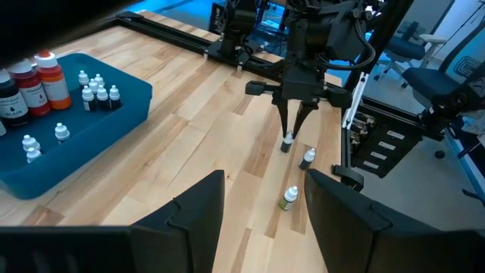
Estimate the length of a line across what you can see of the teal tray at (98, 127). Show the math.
Physical size ~ 26.6 cm
Edges: (19, 198), (117, 69)
Size in pixels = sqrt((117 - 19)**2 + (198 - 69)**2) = 162 px
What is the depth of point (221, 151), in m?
0.461
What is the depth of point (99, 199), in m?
0.340
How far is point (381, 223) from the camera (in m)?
0.060
